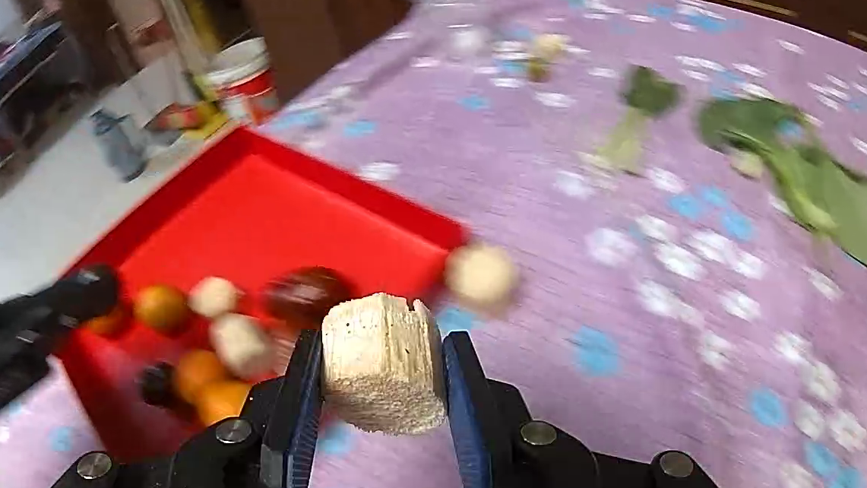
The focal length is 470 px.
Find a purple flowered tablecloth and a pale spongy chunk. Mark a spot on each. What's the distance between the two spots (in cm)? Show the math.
Purple flowered tablecloth: pixel (689, 380), depth ≈ 19.2 cm
Pale spongy chunk: pixel (381, 362), depth ≈ 10.2 cm
Offset in the image plane ≈ 16.8 cm
Depth offset = 19.2 − 10.2 = 9.0 cm
Distance = √(offset in the image plane² + depth offset²) = √(16.8² + 9.0²) = 19.1 cm
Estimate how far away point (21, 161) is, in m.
2.777
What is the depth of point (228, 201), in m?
0.372
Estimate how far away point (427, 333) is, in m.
0.112
